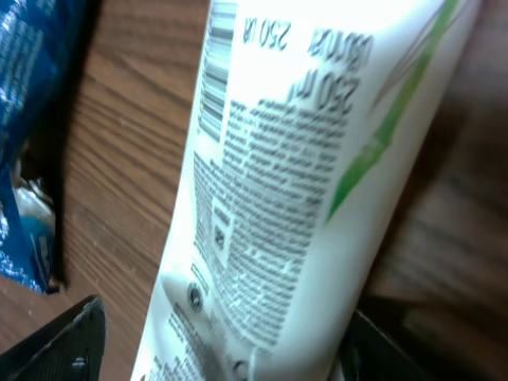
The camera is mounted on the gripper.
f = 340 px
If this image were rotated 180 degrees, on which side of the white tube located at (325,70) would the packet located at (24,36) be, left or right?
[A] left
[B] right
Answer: B
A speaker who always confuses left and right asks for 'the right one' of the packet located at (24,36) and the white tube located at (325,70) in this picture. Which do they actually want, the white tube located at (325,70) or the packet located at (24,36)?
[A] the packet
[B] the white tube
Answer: A
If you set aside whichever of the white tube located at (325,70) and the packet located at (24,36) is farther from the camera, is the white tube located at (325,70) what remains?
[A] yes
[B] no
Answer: A
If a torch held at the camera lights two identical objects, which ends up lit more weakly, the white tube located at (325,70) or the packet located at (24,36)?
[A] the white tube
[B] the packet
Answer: B
